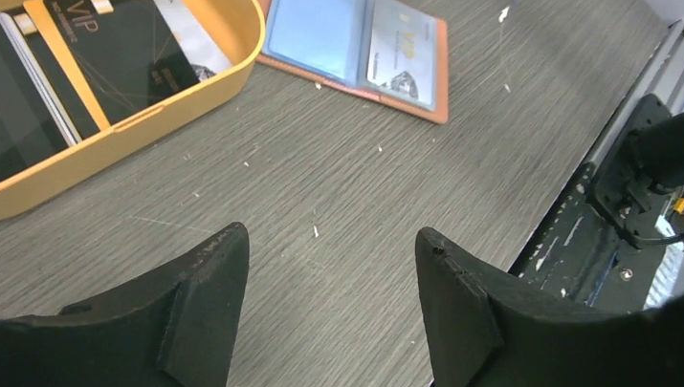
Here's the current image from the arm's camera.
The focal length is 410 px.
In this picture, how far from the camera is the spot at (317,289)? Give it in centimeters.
I'd estimate 23.9 centimeters.

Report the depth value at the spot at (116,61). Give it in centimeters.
It's about 21.7 centimeters away.

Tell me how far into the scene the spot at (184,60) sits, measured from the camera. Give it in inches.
It's 9.2 inches away.

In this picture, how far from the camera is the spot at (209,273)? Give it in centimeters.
The depth is 10.3 centimeters.

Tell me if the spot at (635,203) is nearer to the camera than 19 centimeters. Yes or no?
no

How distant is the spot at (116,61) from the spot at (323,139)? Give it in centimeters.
Close to 12.7 centimeters.

